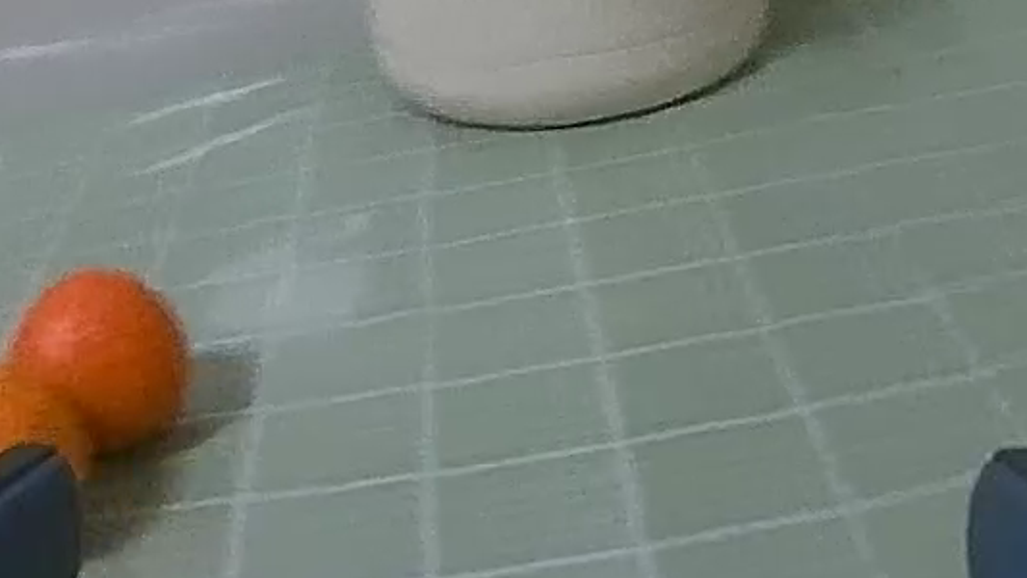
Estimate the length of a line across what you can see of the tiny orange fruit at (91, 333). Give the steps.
Physical size ≈ 3.8 cm
Opposite edges: (44, 289), (177, 414)
Apparent size = √((177 − 44)² + (414 − 289)²) = 183 px
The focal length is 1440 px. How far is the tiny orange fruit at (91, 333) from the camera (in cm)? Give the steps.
Depth = focal length × physical size / apparent size = 1440 × 3.8 / 183 = 29.9 cm
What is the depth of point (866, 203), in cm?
35.1
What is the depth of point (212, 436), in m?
0.295
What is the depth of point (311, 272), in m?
0.362
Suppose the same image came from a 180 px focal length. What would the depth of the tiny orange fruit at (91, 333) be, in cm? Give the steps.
Depth = focal length × physical size / apparent size = 180 × 3.8 / 183 = 3.7 cm
